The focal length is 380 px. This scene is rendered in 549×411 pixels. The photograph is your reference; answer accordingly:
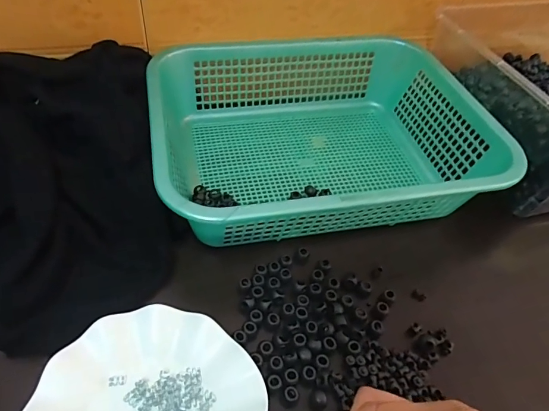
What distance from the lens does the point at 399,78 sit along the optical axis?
22.70 inches

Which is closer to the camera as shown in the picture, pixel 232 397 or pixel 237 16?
pixel 232 397

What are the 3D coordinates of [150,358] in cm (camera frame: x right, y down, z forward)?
(-11.2, 13.8, 33.5)

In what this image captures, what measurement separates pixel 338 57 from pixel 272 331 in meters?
0.398

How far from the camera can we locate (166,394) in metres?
0.319

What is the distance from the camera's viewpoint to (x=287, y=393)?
1.091 feet

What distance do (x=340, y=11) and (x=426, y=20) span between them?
137 mm

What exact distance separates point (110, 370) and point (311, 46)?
0.471m

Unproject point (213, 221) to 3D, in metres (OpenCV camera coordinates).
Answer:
(-0.053, 0.014, 0.329)

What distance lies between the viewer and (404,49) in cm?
55.3

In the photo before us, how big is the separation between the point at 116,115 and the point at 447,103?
0.405 m

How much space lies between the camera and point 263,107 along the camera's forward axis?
582 millimetres

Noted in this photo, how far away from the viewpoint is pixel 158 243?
1.259ft

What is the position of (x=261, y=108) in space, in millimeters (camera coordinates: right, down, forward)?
(-21, -147, 582)

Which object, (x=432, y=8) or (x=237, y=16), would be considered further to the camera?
(x=432, y=8)

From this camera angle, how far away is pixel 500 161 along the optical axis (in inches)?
17.44

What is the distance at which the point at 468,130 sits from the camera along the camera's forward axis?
48.2 cm

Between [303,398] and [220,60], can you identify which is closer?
[303,398]

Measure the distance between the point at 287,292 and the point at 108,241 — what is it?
188 mm

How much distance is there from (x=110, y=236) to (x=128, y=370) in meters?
0.127

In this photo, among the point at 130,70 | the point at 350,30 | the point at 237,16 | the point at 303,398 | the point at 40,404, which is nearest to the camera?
the point at 40,404

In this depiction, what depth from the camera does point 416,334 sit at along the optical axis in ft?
1.268

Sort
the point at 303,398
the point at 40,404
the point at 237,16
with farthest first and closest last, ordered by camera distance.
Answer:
the point at 237,16
the point at 303,398
the point at 40,404
